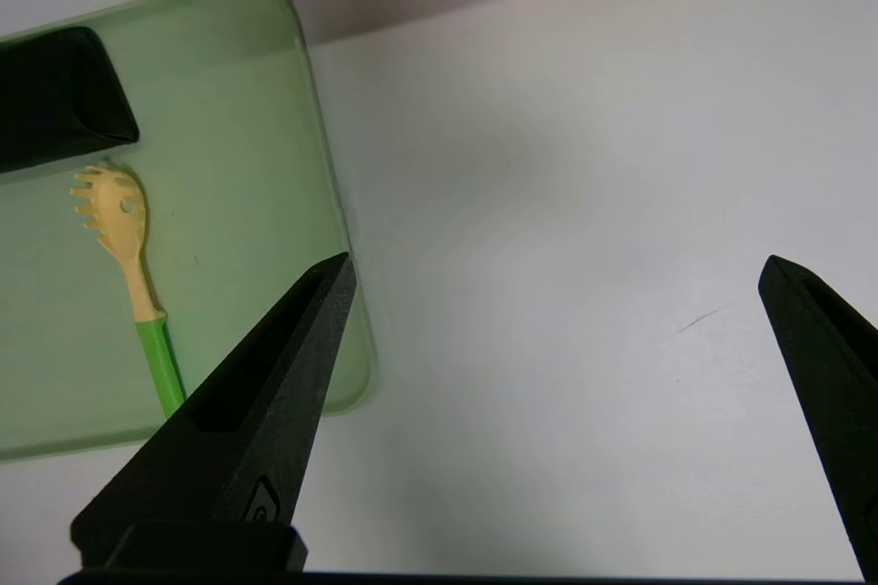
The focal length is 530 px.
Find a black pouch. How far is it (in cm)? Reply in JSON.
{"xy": [58, 115], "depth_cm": 29.4}
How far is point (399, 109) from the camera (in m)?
0.313
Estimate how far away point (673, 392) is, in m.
0.324
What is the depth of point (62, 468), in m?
0.382
